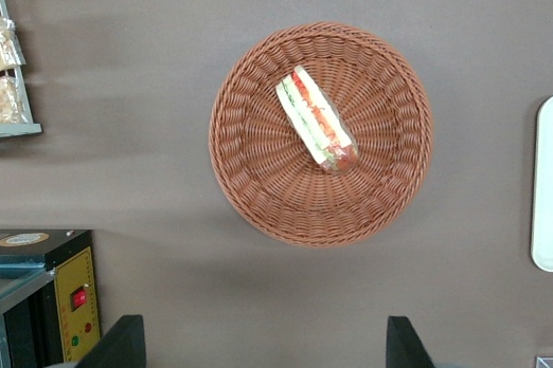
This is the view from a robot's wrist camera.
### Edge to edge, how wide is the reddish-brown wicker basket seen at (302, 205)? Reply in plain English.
The reddish-brown wicker basket seen at (302, 205) measures 29.0 centimetres across.

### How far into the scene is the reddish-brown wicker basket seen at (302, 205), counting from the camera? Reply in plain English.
Measured from the camera, the reddish-brown wicker basket seen at (302, 205) is 60.0 centimetres away.

